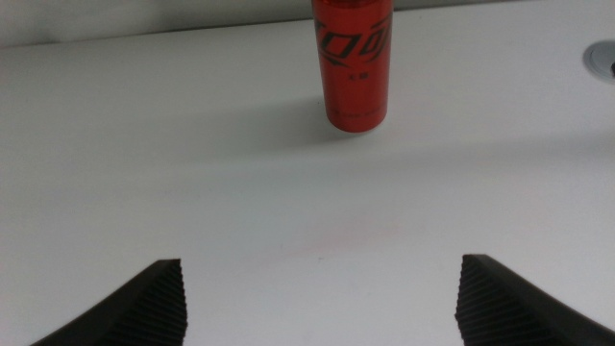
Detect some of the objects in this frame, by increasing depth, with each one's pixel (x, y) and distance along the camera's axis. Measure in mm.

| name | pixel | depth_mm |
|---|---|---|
| red soda can | [354, 37] | 295 |
| round grey metal object | [599, 58] | 406 |

